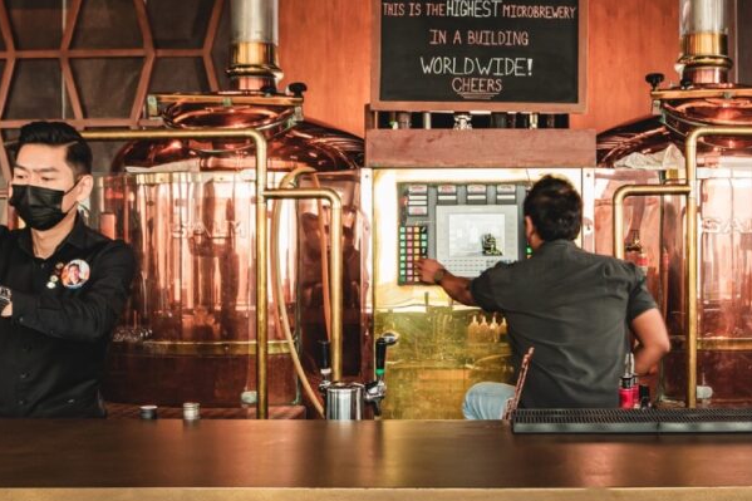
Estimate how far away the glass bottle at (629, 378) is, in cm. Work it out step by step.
Edge pixels: (629, 353), (629, 409)
True size ≈ 18.2 cm
Apparent size = 409 - 353 = 56 px
Focal length ≈ 890 px
Distance from the camera = focal length · true size / apparent size = 890 · 18.2 / 56 = 289.2 cm
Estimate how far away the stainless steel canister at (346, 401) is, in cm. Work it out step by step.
Edge pixels: (323, 400), (365, 400)
True size ≈ 10.9 cm
Apparent size = 365 - 323 = 42 px
Distance from the camera = focal length · true size / apparent size = 890 · 10.9 / 42 = 231.0 cm
